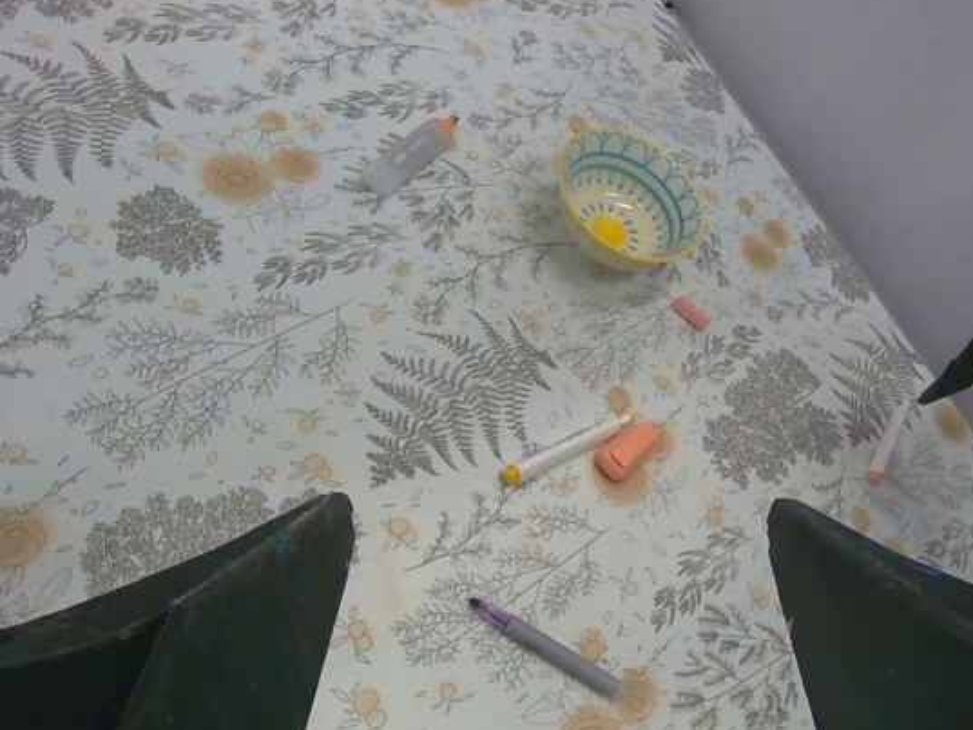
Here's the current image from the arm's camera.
Which direction, left or right, would the small pink cap at (694, 314) travel in this view if relocated farther from the gripper on the same side?
[a] right [b] left
Answer: [a]
In the camera image, with column numbers increasing leftward, does the small pink cap at (694, 314) have a larger or smaller column number than the gripper?
[a] smaller [b] larger
Answer: [a]
